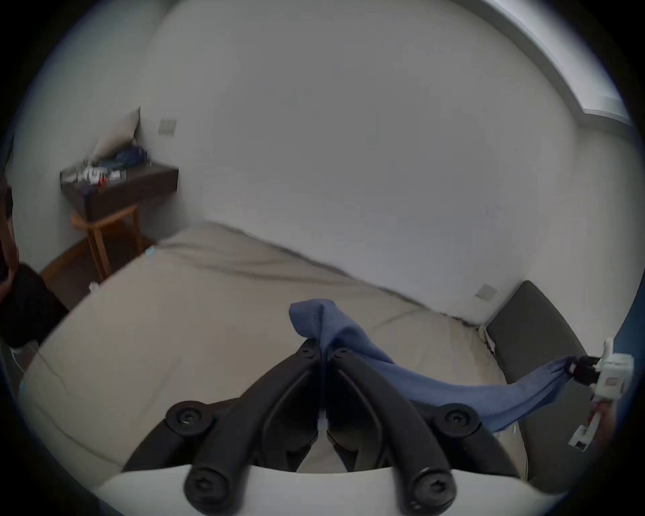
(1) Which one is closer up, the surface at (472,138) or the surface at (429,305)?
Solution: The surface at (472,138)
(2) Can you estimate how far the surface at (321,156) is from the surface at (282,158) (cm)? Round it. Spell it out.
Solution: Seventeen centimetres
(3) Q: distance between the surface at (472,138) and the surface at (218,206) (cm)? Round it. Spell it out.
Solution: One hundred thirty centimetres
(4) Estimate how far from the lens the surface at (340,223) is. Use cm. Round it. Spell it out.
Solution: Eighty-six centimetres
(5) What is the distance between the camera and the surface at (321,156) (cm)? Round it. Spell it out.
Solution: Seventy-three centimetres
(6) which is nearer, the surface at (282,158) or the surface at (449,293)
Solution: The surface at (282,158)
(7) depth from camera for the surface at (218,206)
Use cm. Round it. Spell it out.
Solution: Ninety centimetres
(8) how far is the surface at (449,293) from the surface at (340,223) in real life
Use cm. Round it. Spell it out.
Solution: Seventy-seven centimetres
